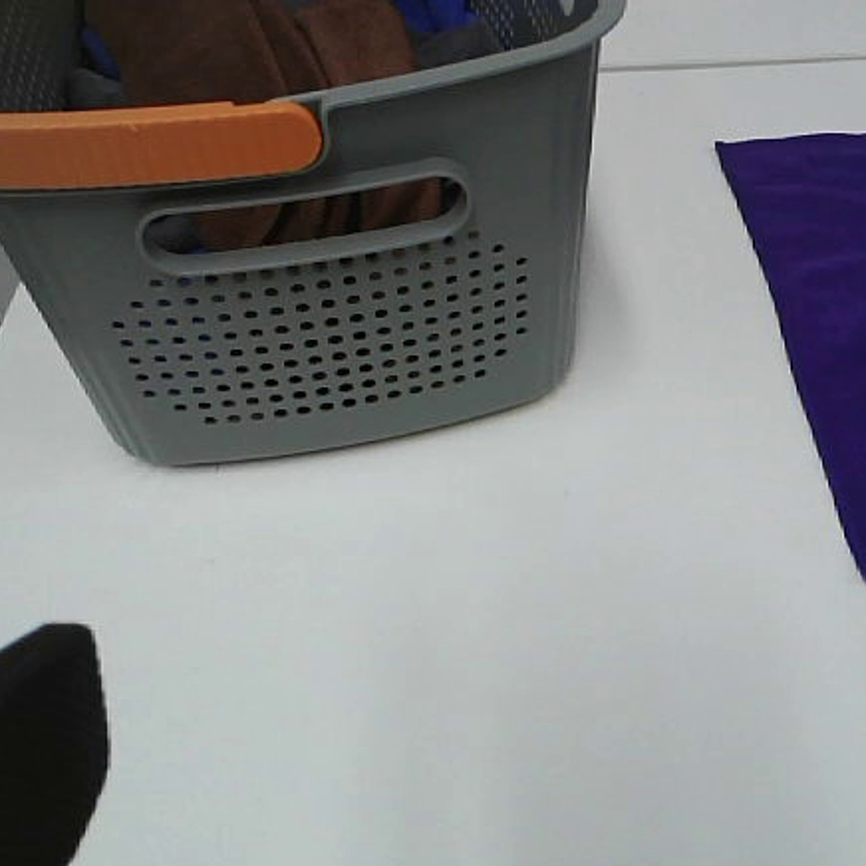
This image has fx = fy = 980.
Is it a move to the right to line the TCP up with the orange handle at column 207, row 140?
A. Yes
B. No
B.
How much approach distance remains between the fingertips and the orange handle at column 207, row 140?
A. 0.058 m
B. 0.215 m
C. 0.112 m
B.
